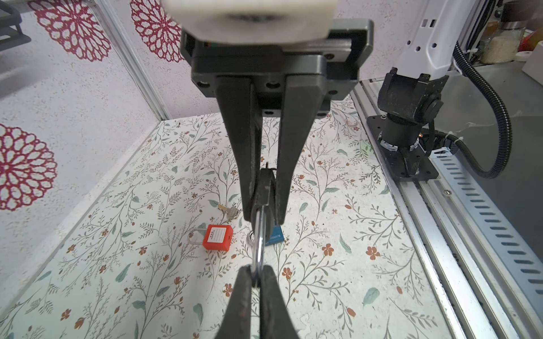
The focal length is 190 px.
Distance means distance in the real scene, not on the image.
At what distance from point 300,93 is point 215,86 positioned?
0.044 metres

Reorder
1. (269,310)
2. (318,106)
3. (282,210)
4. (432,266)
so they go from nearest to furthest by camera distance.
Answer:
(269,310) → (318,106) → (282,210) → (432,266)

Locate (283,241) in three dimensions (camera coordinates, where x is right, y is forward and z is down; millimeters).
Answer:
(48, 328, 119)

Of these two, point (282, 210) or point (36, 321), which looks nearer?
point (282, 210)

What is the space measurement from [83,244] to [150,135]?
0.398m

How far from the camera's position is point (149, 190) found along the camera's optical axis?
50.1 cm

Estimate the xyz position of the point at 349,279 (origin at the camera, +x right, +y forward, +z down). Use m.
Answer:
(0.134, 0.269, 0.149)

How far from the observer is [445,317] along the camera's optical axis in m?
0.224

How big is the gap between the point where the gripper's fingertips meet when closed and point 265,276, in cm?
1.4

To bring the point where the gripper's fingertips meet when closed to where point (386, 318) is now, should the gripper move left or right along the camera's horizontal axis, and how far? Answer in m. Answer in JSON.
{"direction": "right", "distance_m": 0.164}

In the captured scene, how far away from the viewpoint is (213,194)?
1.441ft

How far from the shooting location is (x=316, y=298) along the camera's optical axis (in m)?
0.263

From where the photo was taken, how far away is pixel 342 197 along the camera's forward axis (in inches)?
14.19

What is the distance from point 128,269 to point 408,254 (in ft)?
1.552

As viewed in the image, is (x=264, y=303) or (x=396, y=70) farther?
(x=396, y=70)

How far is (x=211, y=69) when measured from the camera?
97 mm

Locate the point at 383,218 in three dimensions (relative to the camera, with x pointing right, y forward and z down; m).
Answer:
(0.215, 0.317, 0.079)

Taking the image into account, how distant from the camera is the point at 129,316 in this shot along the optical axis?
0.302 metres

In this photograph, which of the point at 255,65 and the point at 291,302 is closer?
the point at 255,65

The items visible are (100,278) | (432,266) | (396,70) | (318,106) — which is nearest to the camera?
(318,106)

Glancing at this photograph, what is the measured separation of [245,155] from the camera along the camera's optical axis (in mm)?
106

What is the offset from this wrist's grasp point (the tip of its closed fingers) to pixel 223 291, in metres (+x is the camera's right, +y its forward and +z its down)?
(-0.049, 0.202, 0.130)

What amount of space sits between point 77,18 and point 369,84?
890 mm

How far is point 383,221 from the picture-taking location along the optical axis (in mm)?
313

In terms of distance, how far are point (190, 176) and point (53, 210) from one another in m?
0.344

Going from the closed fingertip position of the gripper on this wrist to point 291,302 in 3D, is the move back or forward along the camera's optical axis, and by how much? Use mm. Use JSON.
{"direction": "forward", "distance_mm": 173}
